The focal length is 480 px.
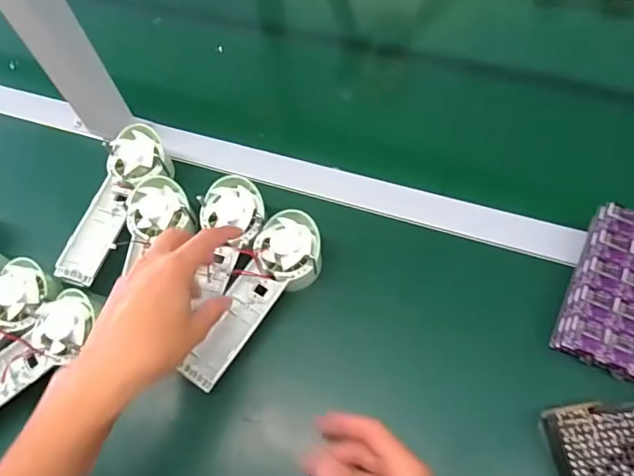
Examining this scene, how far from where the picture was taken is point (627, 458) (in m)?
0.375

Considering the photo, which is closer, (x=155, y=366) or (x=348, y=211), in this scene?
(x=155, y=366)

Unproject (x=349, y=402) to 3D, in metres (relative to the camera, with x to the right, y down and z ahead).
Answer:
(0.035, 0.178, 0.524)

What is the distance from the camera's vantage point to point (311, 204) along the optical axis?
0.553 meters

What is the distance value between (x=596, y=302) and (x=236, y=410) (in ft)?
1.176

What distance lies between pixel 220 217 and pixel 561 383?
35.7cm

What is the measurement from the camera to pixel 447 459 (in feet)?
1.565

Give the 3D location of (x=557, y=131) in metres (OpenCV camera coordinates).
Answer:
(0.461, -0.205, 0.927)

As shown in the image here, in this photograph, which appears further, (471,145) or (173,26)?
(471,145)

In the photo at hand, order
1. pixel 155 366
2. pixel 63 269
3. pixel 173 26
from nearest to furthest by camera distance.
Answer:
1. pixel 155 366
2. pixel 63 269
3. pixel 173 26

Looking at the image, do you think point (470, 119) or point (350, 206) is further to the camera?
point (470, 119)

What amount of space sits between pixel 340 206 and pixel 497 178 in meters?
0.575

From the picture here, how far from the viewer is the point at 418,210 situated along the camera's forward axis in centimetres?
54.5

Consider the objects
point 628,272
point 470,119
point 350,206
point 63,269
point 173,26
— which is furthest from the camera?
point 470,119

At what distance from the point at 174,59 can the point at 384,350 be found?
662 mm

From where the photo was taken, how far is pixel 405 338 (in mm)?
534

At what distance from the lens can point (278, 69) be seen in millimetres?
981

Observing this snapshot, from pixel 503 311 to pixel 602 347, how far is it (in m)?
0.109

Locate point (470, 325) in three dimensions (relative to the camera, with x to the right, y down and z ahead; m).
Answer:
(0.163, 0.092, 0.511)

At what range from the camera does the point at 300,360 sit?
0.535 meters

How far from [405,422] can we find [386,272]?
0.160 metres

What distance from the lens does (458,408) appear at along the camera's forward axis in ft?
1.617

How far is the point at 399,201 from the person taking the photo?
55.4 cm
